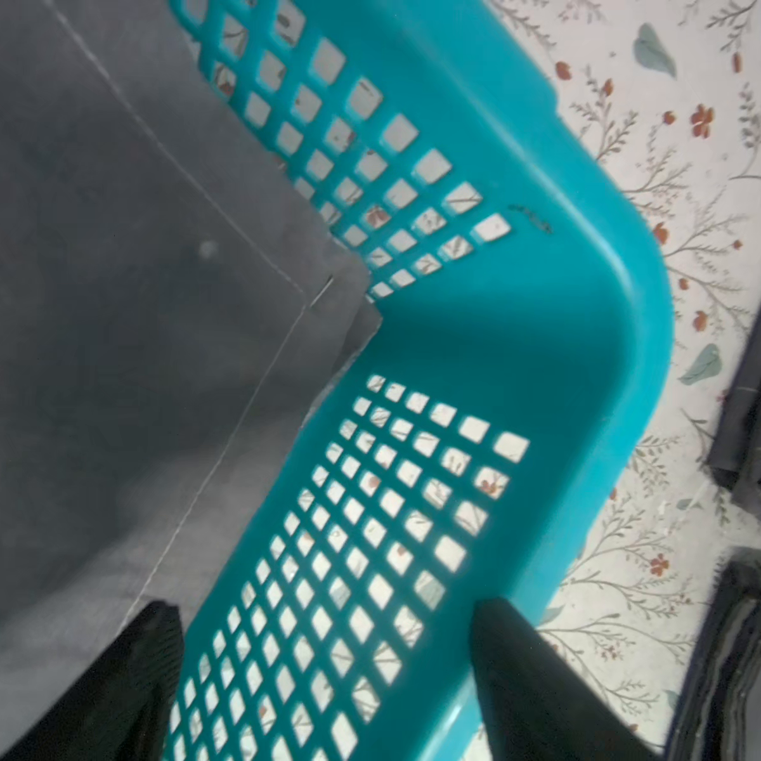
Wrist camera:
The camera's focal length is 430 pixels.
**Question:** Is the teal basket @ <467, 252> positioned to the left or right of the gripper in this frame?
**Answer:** Going by the photo, right.

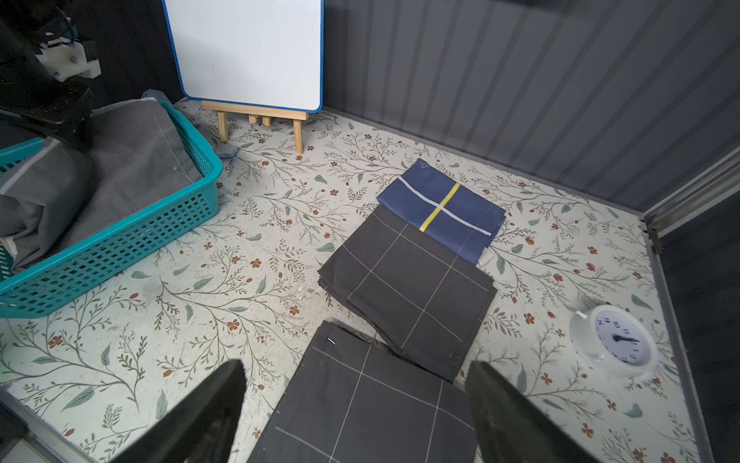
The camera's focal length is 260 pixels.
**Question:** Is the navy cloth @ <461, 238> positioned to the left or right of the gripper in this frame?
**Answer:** Going by the photo, right.

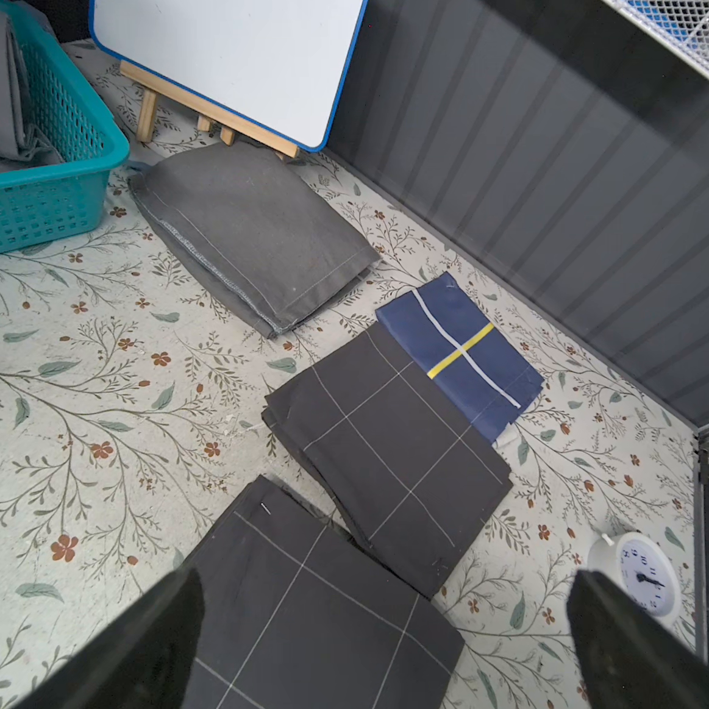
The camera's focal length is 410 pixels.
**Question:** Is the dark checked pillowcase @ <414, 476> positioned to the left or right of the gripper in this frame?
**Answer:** Going by the photo, right.

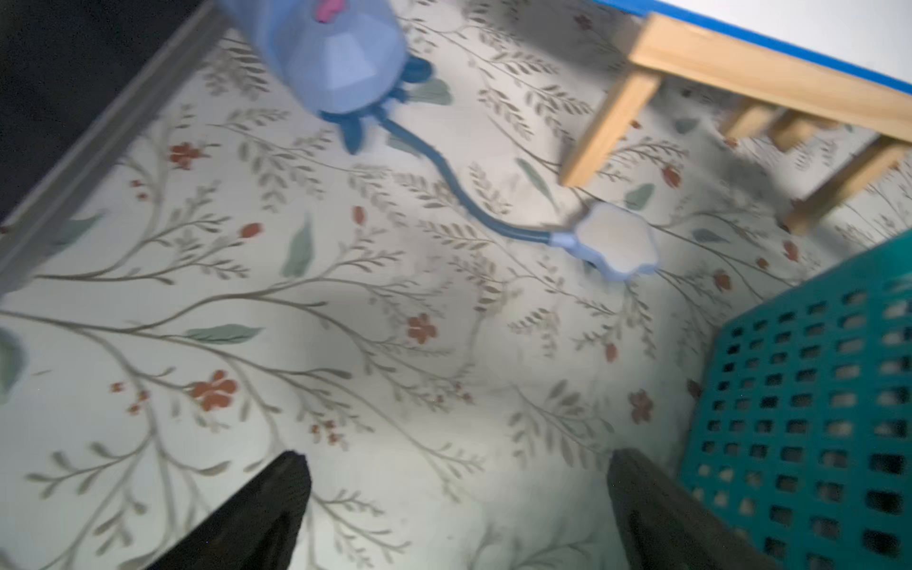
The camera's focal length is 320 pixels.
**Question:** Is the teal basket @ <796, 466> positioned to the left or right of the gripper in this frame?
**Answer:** Going by the photo, right.

